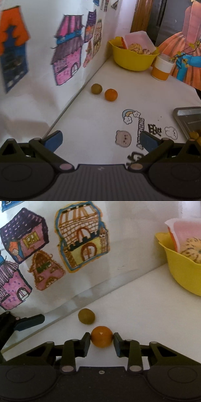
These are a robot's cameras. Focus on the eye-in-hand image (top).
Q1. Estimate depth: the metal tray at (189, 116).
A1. 31.3 cm.

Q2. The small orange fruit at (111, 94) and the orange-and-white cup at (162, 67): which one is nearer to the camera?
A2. The small orange fruit.

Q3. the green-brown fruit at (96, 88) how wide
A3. 3.0 cm.

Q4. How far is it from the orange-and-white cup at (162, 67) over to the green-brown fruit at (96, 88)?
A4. 30.7 cm.

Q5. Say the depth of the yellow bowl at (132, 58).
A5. 40.3 cm.

